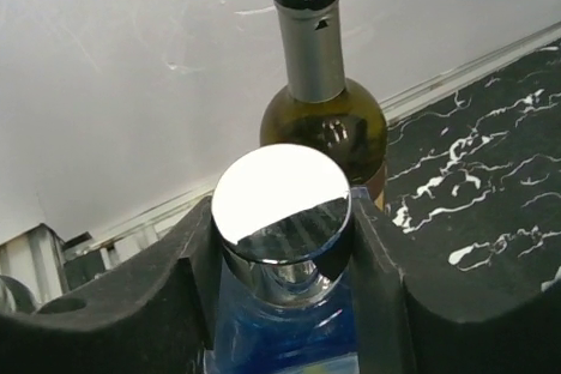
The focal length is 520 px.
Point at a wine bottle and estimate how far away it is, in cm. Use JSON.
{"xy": [324, 116], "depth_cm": 26.7}
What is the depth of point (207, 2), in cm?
40.9
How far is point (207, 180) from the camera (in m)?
0.555
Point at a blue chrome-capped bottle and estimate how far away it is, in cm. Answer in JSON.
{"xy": [281, 360], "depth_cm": 13.9}
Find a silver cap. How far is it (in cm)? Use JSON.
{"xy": [281, 195], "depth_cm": 12.3}
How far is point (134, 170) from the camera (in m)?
0.501
